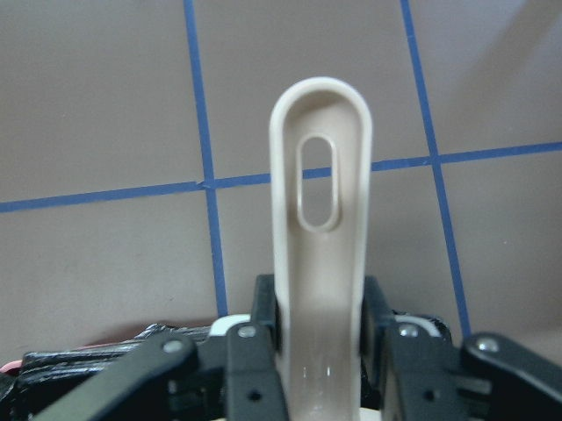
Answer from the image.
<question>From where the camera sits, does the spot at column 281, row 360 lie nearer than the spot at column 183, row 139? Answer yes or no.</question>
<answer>yes</answer>
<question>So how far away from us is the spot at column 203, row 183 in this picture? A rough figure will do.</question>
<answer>400 millimetres</answer>
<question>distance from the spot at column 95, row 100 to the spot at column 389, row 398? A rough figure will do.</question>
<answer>406 millimetres</answer>
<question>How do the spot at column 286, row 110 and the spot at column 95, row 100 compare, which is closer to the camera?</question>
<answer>the spot at column 286, row 110</answer>
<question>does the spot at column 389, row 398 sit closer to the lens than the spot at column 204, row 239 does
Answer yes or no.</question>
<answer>yes</answer>
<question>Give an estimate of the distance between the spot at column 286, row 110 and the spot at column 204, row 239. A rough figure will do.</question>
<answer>276 millimetres</answer>
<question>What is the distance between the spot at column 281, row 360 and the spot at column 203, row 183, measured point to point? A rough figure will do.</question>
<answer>282 millimetres</answer>
